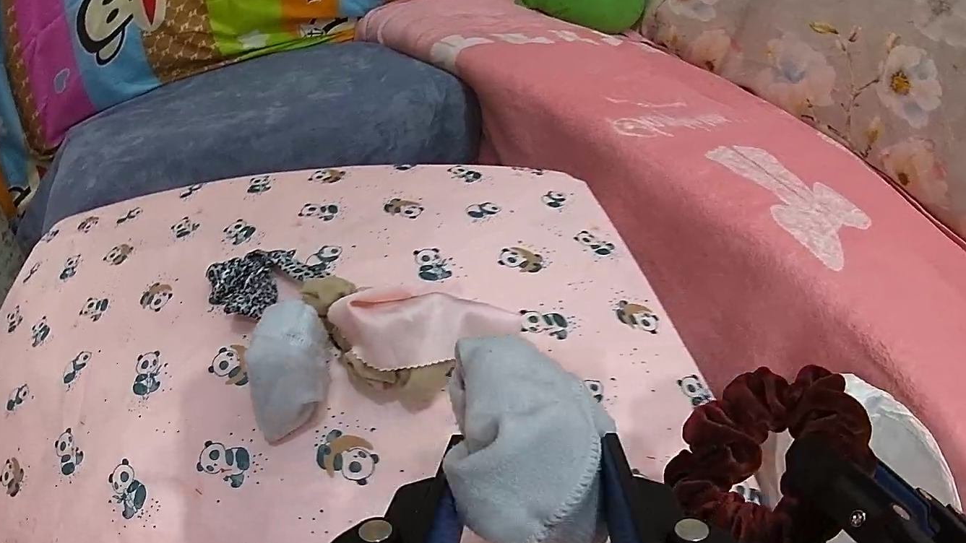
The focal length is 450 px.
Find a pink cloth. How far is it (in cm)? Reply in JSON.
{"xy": [396, 328], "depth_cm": 21.8}
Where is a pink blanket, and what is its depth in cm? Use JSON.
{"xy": [781, 256], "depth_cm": 39.3}
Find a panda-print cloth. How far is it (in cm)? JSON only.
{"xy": [191, 445], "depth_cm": 19.2}
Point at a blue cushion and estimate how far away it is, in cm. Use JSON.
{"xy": [336, 103], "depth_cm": 53.7}
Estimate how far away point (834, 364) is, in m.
0.376
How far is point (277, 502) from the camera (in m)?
0.190
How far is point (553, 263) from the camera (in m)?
0.355
